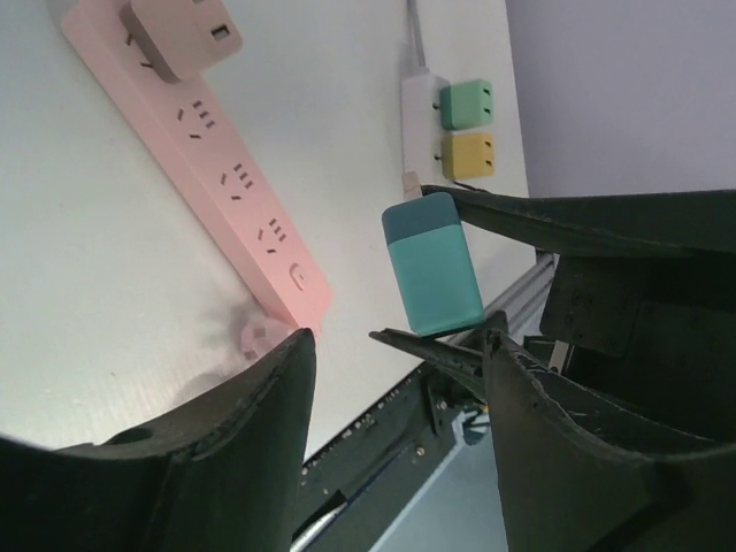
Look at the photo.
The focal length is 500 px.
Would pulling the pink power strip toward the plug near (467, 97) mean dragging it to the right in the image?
yes
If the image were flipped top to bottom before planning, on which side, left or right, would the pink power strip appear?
left
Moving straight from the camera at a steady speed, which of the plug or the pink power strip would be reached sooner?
the pink power strip
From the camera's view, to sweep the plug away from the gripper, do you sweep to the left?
no
